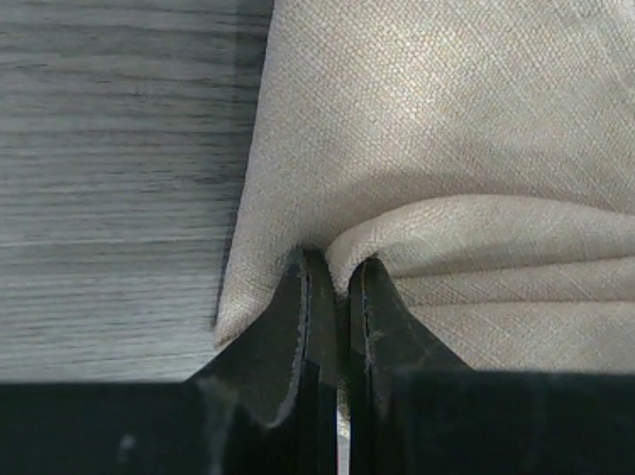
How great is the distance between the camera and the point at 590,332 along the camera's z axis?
0.163 meters

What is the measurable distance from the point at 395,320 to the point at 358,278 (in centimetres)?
2.4

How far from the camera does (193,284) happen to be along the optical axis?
0.152 m

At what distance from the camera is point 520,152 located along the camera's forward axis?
0.148 m

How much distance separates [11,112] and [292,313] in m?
0.064

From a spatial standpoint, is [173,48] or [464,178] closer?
[173,48]

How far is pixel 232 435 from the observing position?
3.6 centimetres

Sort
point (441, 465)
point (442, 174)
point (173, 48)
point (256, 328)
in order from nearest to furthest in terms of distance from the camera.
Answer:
point (441, 465) < point (256, 328) < point (173, 48) < point (442, 174)

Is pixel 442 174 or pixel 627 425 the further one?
pixel 442 174

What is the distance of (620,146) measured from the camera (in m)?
0.153

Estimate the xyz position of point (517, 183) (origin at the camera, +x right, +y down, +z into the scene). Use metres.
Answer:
(0.047, -0.013, 0.152)

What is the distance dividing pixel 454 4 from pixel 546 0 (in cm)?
2.0

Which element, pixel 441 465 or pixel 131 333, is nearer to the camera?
pixel 441 465

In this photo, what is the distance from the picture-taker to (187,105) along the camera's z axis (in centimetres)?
12.8

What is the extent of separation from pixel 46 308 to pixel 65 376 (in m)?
0.020

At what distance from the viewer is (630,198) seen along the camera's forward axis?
0.162 metres

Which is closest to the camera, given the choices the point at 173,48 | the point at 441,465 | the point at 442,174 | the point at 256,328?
the point at 441,465

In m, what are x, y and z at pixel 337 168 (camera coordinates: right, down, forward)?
(0.004, -0.014, 0.137)

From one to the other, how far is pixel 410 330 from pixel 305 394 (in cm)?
2.7

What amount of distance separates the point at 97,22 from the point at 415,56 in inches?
2.34

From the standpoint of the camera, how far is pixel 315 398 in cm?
7.1

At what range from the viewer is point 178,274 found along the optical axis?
150 millimetres

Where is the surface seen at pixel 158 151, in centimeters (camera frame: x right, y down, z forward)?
(-3.1, -1.7, 13.2)
